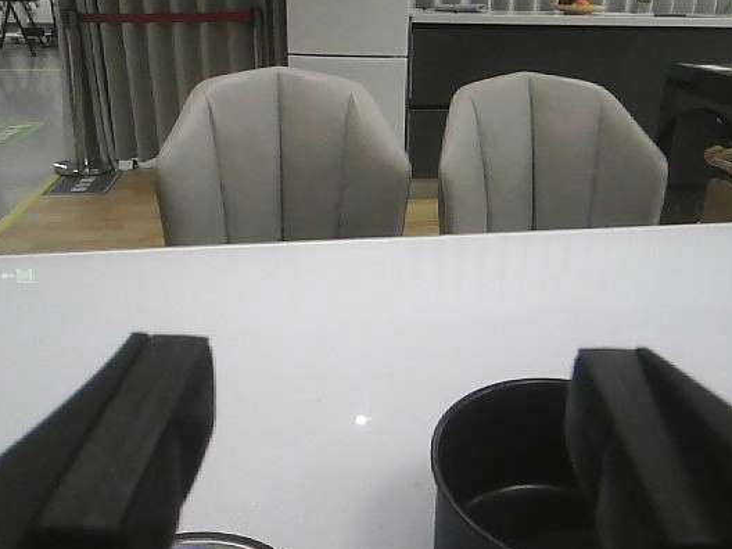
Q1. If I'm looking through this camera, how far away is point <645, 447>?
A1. roughly 8.8 cm

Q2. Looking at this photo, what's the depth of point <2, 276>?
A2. roughly 79.7 cm

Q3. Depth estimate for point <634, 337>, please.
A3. roughly 68.5 cm

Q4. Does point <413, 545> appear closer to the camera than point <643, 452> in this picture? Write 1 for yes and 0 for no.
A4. 0

